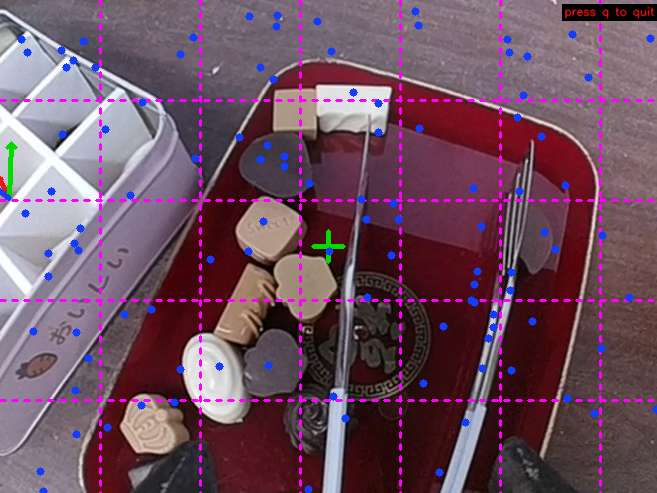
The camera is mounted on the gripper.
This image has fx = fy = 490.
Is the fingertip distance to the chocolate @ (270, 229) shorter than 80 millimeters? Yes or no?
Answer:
no
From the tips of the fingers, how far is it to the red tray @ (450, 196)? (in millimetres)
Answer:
154 millimeters
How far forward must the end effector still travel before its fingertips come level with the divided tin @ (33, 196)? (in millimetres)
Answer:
105 millimeters
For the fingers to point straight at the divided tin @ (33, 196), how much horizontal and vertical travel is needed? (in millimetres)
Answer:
135 millimeters left, 18 millimeters up
